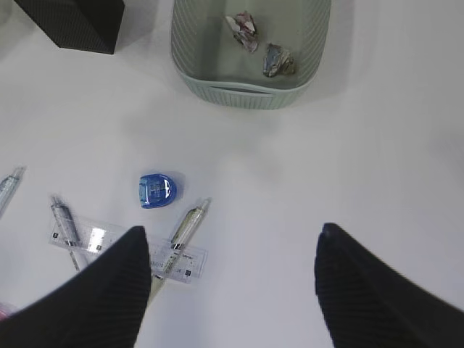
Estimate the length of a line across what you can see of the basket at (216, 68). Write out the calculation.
True size: about 15.3 cm
Edges: (172, 54), (321, 54)
Apparent size = 321 - 172 = 149 px
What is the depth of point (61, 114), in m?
0.432
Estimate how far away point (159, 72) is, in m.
0.441
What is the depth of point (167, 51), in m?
0.446
